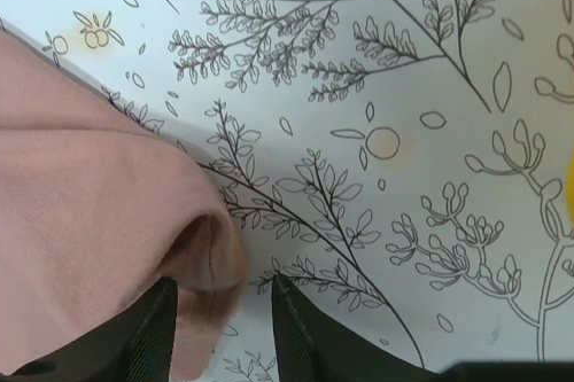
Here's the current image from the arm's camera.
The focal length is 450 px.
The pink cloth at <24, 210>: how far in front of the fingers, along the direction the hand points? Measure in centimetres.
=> ~2.7 cm
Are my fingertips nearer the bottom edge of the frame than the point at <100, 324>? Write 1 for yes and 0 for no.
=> 0
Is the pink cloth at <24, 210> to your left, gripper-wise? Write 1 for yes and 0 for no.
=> 1
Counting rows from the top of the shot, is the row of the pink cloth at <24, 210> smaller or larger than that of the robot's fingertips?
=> smaller
